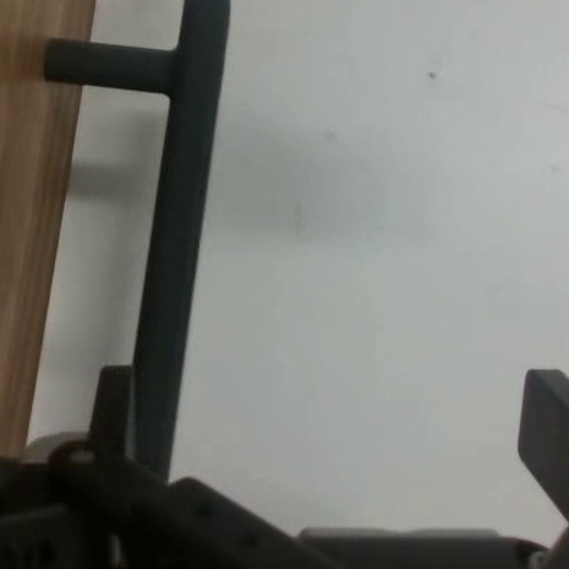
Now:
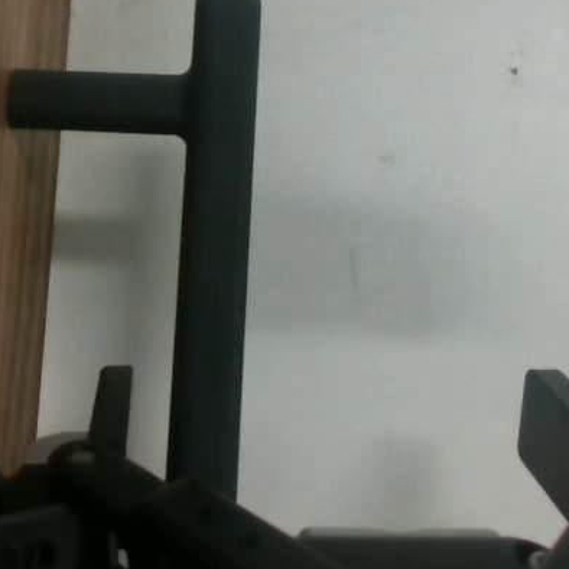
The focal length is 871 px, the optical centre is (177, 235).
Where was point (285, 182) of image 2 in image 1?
[248, 149]
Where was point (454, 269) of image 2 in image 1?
[373, 224]
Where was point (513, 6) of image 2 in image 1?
[435, 25]
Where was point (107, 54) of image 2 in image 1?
[117, 39]
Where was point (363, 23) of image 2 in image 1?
[318, 30]
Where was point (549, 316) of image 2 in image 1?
[443, 265]
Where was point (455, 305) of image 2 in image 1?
[372, 252]
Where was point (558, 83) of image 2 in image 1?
[464, 86]
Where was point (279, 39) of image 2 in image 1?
[252, 38]
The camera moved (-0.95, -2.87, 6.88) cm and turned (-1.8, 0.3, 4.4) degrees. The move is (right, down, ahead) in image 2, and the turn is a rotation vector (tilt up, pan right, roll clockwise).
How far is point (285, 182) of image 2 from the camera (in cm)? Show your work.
Same point in image 1: (248, 149)
Lens distortion: small
Corrected for the turn = (248, 149) rotated by (1.8, -0.3, -4.4) degrees = (236, 116)
Disparity in y = 116 - 182 = -66 px
Pixels from centre = 116 - 235 = -119 px
Depth = (focal length × move down - pixels from centre × move ahead) / disparity = (871 × (-2.87) - (-119) × 6.88) / (-66) = (-2499.77 - (-818.72)) / (-66) = -1681.05 / (-66) = 25.5 cm
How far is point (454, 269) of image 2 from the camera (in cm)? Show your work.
Same point in image 1: (373, 224)
Lens distortion: small
Corrected for the turn = (373, 224) rotated by (1.8, -0.3, -4.4) degrees = (366, 182)
Disparity in x = 366 - 454 = -88 px
Pixels from centre = 366 - 177 = 189 px
Depth = (focal length × move right - pixels from centre × move ahead) / disparity = (871 × (-0.95) - 189 × 6.88) / (-88) = (-827.45 - 1300.32) / (-88) = -2127.77 / (-88) = 24.2 cm
